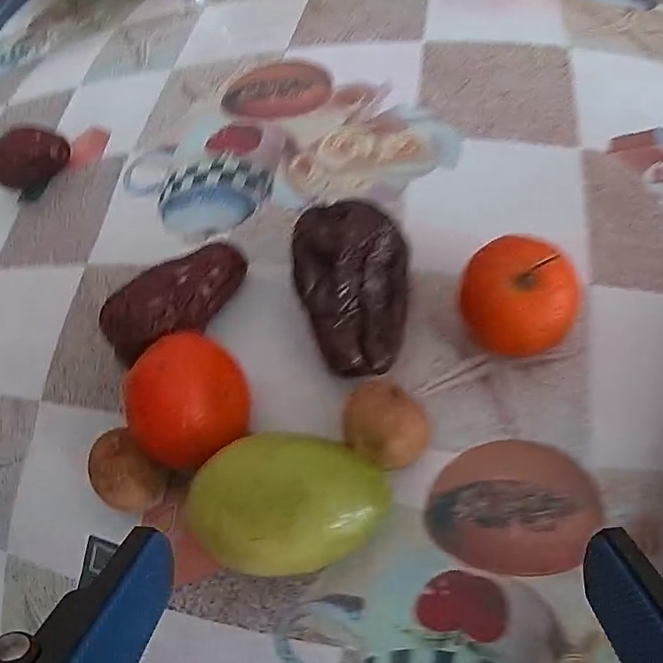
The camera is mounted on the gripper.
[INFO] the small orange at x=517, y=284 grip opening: 34 millimeters
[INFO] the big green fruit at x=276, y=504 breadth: 35 millimeters
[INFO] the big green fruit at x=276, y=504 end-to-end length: 51 millimeters
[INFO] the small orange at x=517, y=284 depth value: 144 millimeters
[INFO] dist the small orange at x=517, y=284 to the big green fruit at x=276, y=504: 86 millimeters
